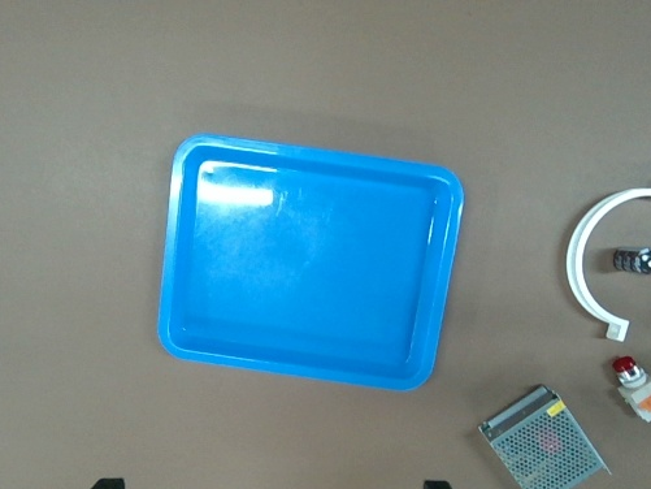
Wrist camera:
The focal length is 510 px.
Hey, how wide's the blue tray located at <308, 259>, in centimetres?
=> 33.3 cm
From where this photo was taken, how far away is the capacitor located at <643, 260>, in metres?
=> 0.561 m
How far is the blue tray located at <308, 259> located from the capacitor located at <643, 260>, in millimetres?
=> 380 mm
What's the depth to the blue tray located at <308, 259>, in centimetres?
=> 61.5 cm
